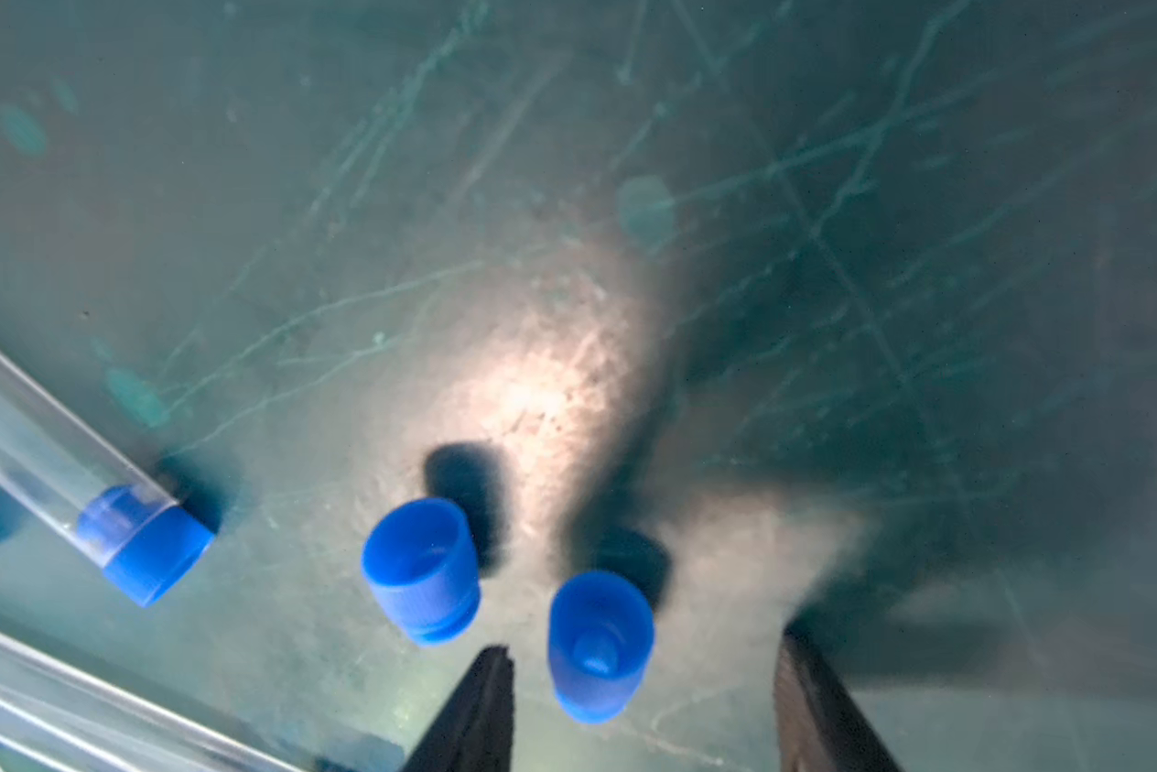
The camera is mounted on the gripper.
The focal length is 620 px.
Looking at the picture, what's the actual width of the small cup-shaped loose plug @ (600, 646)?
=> 1.5cm
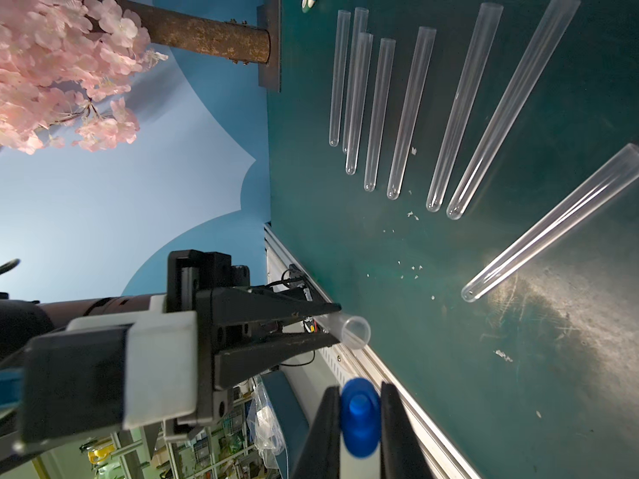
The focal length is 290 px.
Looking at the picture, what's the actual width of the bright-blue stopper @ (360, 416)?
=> 1.2cm
